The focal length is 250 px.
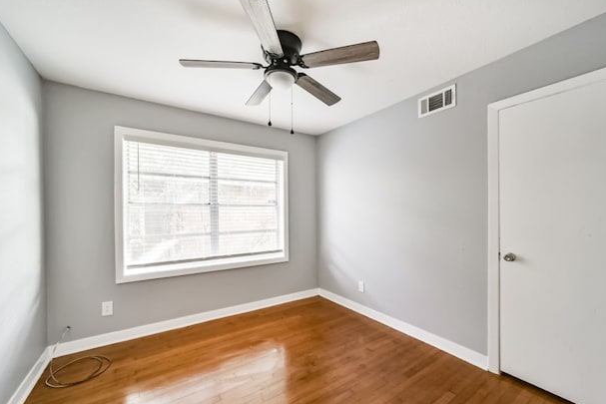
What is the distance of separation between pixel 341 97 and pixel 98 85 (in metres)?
2.38

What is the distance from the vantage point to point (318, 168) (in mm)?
3964

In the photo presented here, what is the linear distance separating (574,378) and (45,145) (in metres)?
4.46

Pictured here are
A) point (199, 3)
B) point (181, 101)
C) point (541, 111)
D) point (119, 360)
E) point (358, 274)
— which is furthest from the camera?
point (358, 274)

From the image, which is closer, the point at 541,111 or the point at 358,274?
the point at 541,111

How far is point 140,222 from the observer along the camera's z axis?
265cm

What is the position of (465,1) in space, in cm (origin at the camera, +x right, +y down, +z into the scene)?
(95, -117, 149)

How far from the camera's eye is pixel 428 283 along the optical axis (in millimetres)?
2506

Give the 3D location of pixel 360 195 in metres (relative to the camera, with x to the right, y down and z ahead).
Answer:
(0.75, -0.09, 3.28)

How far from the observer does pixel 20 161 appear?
1746mm

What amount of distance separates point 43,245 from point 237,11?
250 cm

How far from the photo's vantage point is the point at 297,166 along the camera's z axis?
3801 mm

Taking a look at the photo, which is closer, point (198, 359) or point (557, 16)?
point (557, 16)

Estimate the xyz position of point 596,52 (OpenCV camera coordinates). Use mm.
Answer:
(1849, -946, 1628)

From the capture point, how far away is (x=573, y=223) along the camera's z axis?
169 cm

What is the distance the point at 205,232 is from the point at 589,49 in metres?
3.61

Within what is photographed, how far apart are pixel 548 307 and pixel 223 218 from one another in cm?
312

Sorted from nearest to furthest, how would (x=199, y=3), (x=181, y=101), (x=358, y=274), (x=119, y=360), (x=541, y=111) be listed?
(x=199, y=3)
(x=541, y=111)
(x=119, y=360)
(x=181, y=101)
(x=358, y=274)

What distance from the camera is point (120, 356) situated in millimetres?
2229

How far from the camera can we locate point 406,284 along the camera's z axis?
2710mm

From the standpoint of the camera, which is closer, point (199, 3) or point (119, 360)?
point (199, 3)

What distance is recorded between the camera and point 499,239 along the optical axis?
2.04 metres

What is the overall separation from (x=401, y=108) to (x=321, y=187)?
1585mm
